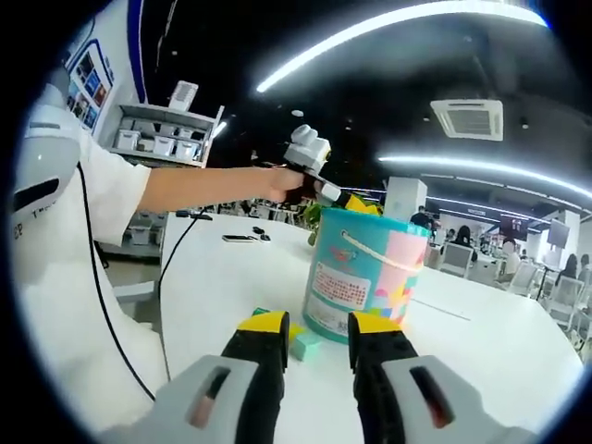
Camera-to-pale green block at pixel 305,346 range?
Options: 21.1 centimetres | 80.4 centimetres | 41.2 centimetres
21.1 centimetres
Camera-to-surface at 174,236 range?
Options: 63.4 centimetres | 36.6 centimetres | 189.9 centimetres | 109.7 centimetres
63.4 centimetres
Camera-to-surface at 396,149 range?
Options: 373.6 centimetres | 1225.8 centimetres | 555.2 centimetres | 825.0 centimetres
373.6 centimetres
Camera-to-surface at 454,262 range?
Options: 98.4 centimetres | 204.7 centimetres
204.7 centimetres
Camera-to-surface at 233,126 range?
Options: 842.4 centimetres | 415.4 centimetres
415.4 centimetres
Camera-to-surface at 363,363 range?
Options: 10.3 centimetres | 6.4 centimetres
6.4 centimetres
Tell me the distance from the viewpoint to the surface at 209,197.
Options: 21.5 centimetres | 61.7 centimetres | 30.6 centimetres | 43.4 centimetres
30.6 centimetres
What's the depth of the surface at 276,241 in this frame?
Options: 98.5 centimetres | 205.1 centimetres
98.5 centimetres
